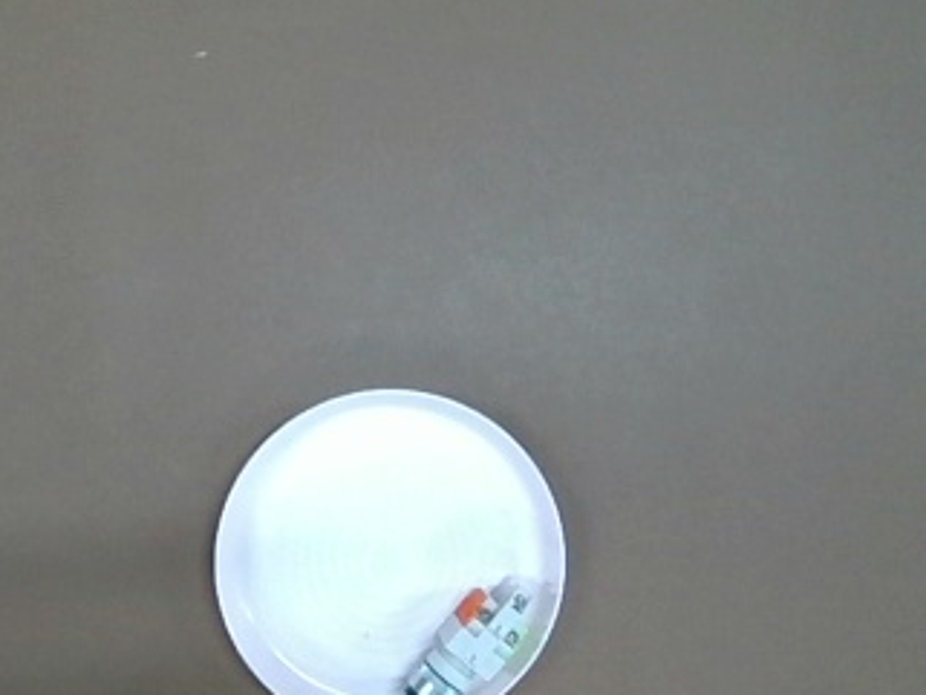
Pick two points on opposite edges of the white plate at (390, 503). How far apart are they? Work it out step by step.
True span ≈ 18.6 cm
Edges: (214, 562), (563, 562)
Apparent span = 563 - 214 = 349 px
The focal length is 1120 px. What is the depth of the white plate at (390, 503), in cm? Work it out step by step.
Depth = focal length × true span / apparent span = 1120 × 18.6 / 349 = 59.7 cm
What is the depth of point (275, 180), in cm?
58.8
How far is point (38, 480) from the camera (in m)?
0.602
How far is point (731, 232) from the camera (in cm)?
59.0
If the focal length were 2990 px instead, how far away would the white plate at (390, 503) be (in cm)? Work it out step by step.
Depth = focal length × true span / apparent span = 2990 × 18.6 / 349 = 159.4 cm
